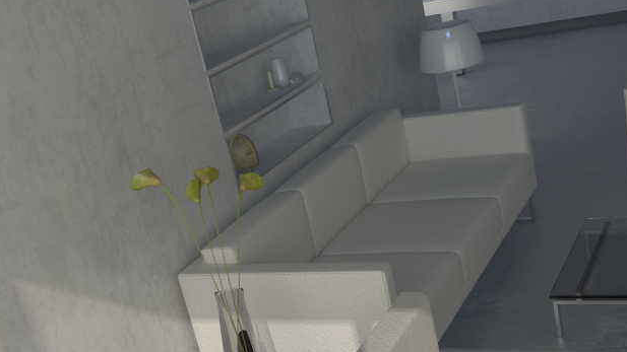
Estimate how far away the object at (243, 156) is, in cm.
384.9
